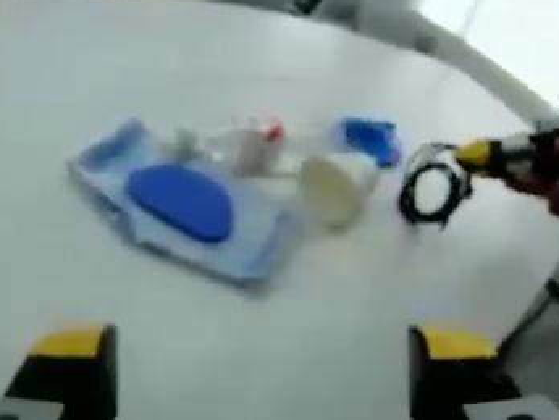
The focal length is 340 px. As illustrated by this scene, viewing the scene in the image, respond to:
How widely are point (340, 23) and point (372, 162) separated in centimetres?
224.3

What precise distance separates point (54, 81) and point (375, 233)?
472 millimetres

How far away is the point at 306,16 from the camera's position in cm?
222.7

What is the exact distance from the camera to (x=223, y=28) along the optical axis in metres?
0.767

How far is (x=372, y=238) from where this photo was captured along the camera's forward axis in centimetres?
37.2

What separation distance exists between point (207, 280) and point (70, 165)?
0.595 feet

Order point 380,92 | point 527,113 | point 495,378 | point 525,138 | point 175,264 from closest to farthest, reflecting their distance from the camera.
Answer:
point 495,378 < point 175,264 < point 525,138 < point 380,92 < point 527,113

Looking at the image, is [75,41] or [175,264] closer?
[175,264]

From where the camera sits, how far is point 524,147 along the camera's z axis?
1.004 feet

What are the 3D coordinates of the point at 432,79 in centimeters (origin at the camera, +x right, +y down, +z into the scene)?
(60.6, -49.7, 118.4)

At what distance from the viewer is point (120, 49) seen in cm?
51.3

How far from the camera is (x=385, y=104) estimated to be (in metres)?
0.725

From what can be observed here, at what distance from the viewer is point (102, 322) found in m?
0.207

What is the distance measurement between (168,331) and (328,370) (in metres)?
0.122

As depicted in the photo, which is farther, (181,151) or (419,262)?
(419,262)

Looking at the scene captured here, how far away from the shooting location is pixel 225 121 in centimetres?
44.3

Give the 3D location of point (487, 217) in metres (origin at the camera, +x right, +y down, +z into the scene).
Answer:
(0.355, 0.017, 0.511)

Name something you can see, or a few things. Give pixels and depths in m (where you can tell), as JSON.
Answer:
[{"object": "flat light-blue pouch", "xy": [252, 246], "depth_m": 0.297}, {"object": "clear crinkled plastic bottle", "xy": [247, 146]}, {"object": "small blue packet", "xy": [372, 139], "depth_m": 0.499}, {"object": "white cup", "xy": [336, 191], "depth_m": 0.344}, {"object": "black coiled cable", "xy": [432, 186]}]
